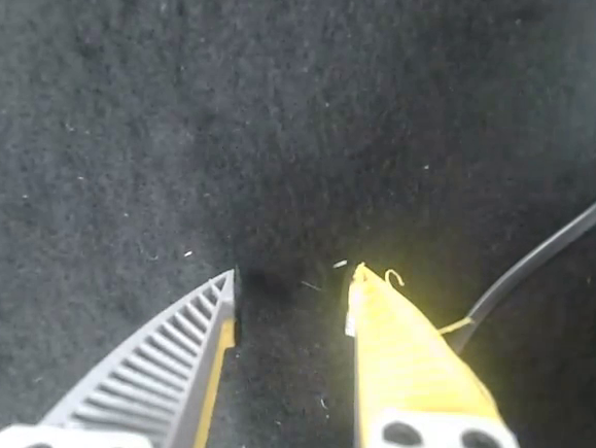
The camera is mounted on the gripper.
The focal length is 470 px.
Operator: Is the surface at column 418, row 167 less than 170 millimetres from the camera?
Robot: Yes.
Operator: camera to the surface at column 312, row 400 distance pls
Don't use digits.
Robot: One hundred thirty-three millimetres.
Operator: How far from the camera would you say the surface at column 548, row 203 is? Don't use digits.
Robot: One hundred twenty-five millimetres.
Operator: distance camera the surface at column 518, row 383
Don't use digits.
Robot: One hundred thirty-four millimetres.
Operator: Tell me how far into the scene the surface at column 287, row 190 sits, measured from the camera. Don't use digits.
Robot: One hundred twenty-three millimetres.
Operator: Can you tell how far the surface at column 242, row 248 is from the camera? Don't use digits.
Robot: One hundred twenty-five millimetres.
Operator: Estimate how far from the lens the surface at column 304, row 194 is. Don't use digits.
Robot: One hundred twenty-three millimetres.
